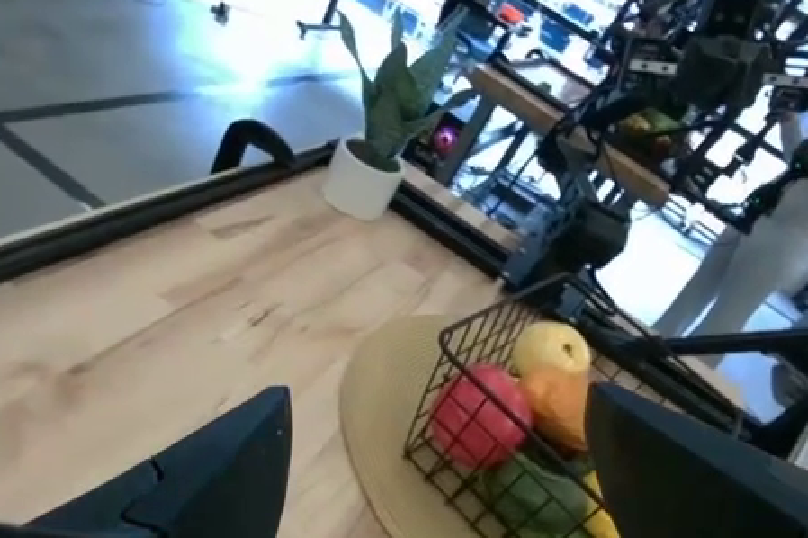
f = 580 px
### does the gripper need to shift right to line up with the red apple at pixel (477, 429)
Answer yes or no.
Yes

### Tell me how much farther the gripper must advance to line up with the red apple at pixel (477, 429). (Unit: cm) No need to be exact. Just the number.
29

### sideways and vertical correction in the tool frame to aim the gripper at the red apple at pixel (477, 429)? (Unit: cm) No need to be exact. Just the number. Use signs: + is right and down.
(6, 18)

